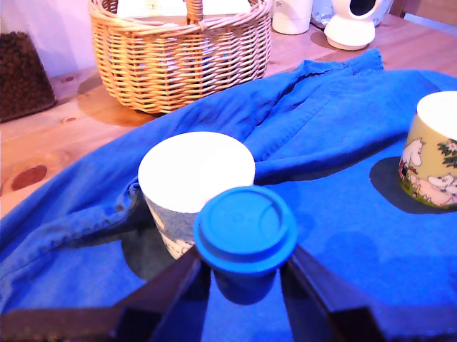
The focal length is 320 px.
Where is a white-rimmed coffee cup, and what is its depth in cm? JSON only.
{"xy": [196, 169], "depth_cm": 23.9}
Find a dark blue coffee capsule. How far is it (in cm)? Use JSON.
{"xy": [245, 229], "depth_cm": 10.4}
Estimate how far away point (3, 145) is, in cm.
38.5
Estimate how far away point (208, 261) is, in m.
0.10
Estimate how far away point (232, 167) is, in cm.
23.7
